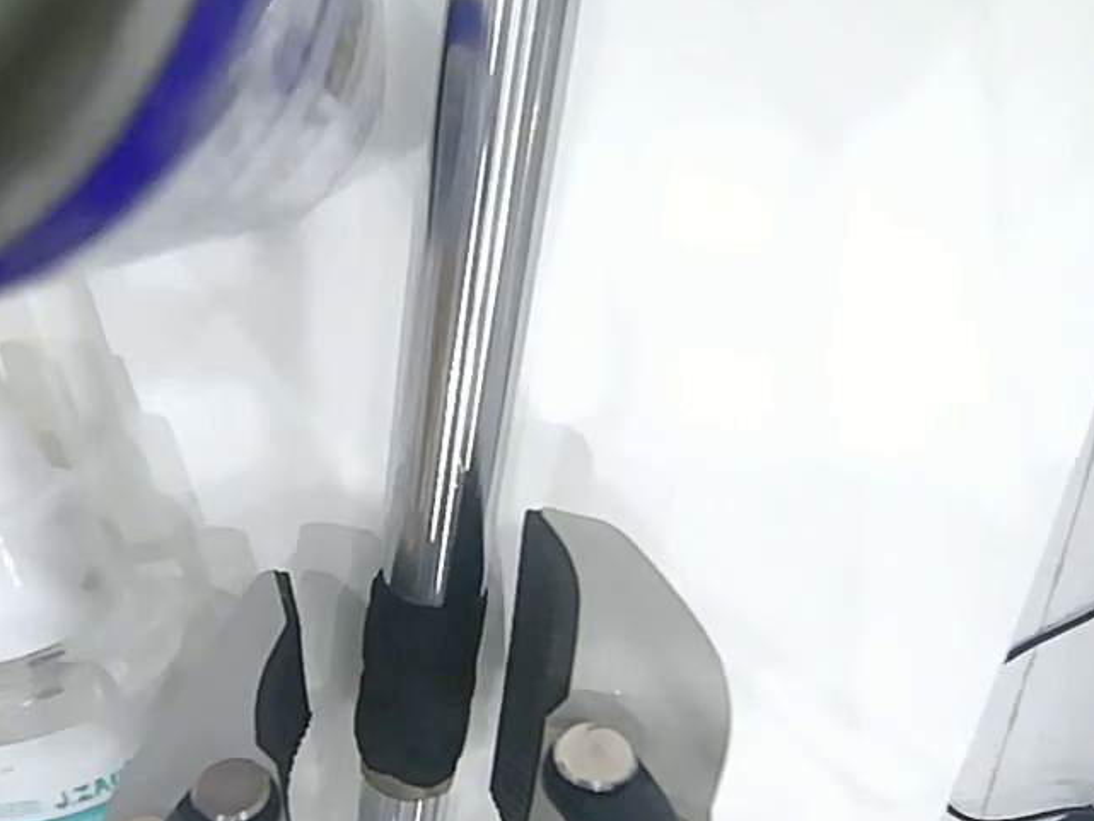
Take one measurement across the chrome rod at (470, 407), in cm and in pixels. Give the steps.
Real size ≈ 1.6 cm
Opposite edges: (398, 398), (510, 412)
Apparent size = √((510 − 398)² + (412 − 398)²) = 113 px
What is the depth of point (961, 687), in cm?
14.8
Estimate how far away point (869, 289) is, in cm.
11.8
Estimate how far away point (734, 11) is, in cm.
10.3
